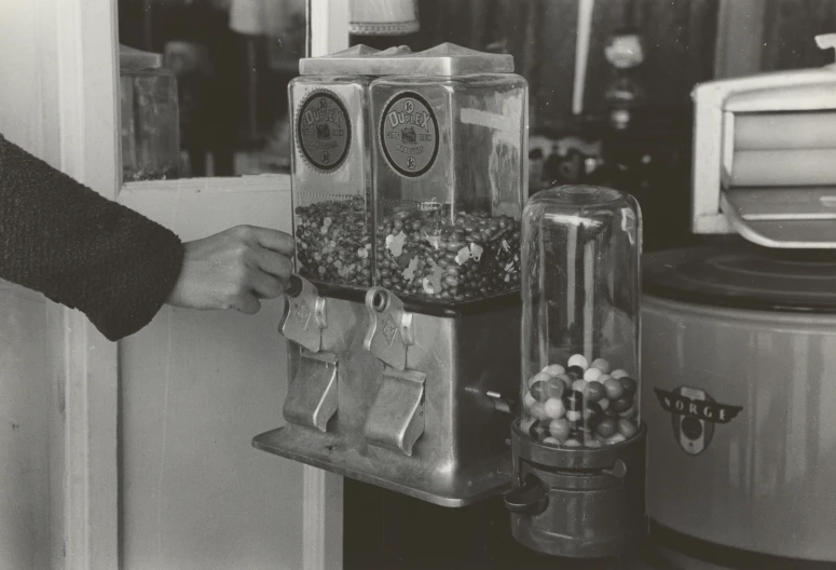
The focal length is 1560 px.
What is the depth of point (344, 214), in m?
1.425
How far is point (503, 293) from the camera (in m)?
1.366
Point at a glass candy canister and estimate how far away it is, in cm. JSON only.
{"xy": [449, 176], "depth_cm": 133.3}
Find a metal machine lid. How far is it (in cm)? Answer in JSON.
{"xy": [409, 63], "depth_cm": 135.5}
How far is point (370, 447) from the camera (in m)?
1.382
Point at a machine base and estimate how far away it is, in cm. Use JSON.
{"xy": [391, 472], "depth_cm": 135.1}
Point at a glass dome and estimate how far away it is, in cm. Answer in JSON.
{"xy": [580, 317], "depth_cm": 133.9}
